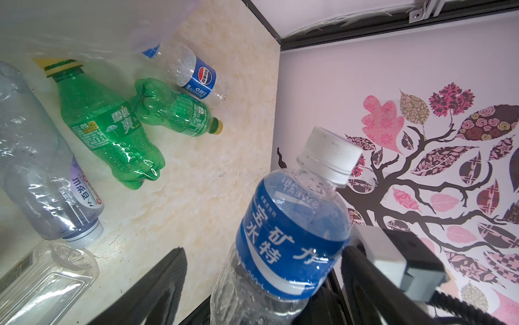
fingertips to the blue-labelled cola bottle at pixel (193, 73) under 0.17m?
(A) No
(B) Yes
(A)
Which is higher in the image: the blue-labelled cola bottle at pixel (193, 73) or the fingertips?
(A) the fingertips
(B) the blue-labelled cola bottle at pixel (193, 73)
(B)
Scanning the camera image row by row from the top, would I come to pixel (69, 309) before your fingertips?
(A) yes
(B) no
(B)
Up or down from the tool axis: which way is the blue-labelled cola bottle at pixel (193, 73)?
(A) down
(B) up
(B)
